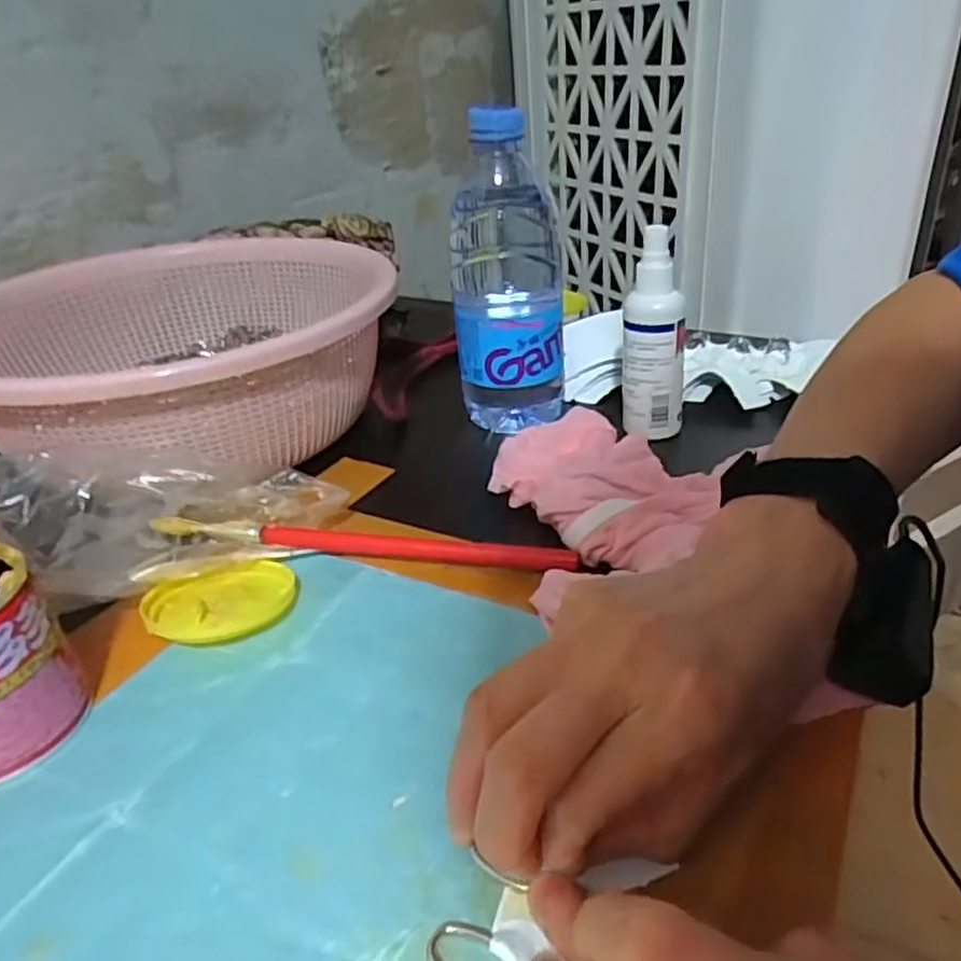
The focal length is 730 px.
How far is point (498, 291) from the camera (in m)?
0.43
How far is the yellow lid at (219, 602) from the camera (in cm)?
34.6
